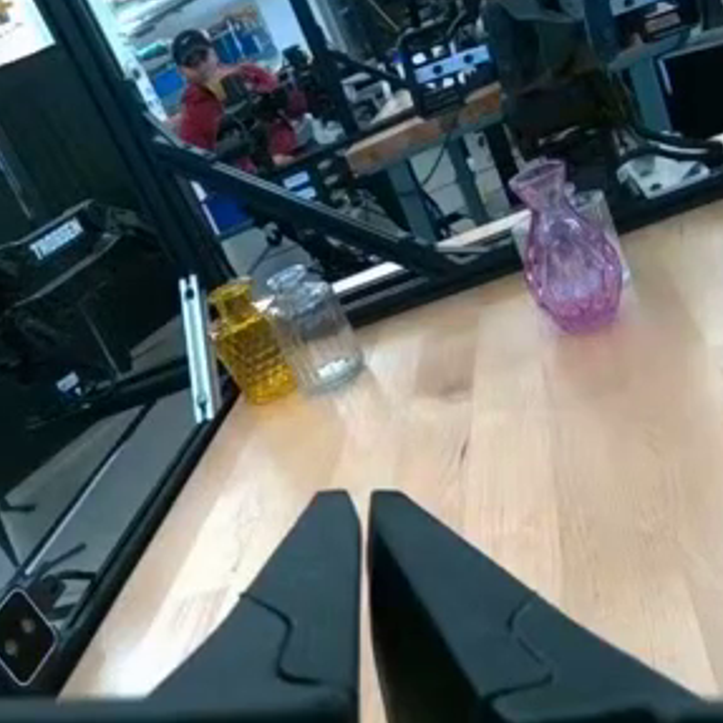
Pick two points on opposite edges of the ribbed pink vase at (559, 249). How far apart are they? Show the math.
True span ≈ 11.4 cm
Endpoints: (515, 179), (607, 323)
Span in the image = √((607 - 515)² + (323 - 179)²) = 171 px
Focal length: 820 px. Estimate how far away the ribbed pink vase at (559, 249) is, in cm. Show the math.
Distance from the camera = focal length · true span / span in the image = 820 · 11.4 / 171 = 54.7 cm
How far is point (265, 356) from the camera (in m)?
0.728
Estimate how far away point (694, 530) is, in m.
0.340
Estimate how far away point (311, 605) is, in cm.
7.2
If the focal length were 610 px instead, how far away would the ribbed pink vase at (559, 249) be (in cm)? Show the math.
Distance from the camera = focal length · true span / span in the image = 610 · 11.4 / 171 = 40.7 cm
